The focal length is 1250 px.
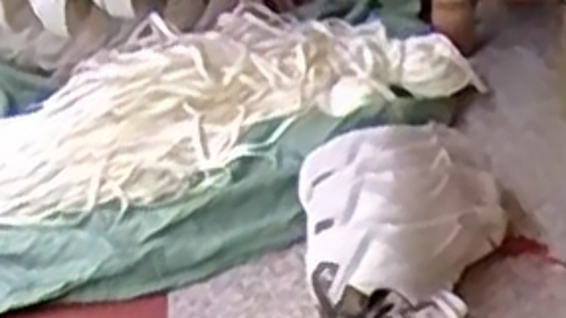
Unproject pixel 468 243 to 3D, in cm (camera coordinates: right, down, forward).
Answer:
(18.1, 8.3, 125.5)

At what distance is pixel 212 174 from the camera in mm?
1439

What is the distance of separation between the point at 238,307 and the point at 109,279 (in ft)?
0.470

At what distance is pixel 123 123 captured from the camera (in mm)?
1468

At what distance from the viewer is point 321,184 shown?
4.206 feet

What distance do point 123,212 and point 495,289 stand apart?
16.29 inches

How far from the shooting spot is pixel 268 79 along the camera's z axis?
1500 mm

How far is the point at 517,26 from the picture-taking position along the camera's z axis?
5.817 ft

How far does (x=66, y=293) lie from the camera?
1316 mm

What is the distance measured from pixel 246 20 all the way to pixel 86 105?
22.6cm

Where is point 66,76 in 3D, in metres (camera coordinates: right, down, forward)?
(-0.274, -0.105, 1.564)

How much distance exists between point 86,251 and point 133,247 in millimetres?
51

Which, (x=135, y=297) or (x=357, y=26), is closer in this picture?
(x=135, y=297)

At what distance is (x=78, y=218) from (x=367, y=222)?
1.218 ft

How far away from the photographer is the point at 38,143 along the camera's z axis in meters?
1.466

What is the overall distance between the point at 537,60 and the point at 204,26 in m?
0.477

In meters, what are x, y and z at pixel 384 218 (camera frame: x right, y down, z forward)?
(0.096, 0.056, 1.201)

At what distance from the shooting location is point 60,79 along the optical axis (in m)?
1.569

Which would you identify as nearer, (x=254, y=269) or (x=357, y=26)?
(x=254, y=269)

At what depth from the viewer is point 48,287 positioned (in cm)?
131.1

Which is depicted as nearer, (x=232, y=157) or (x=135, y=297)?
(x=135, y=297)
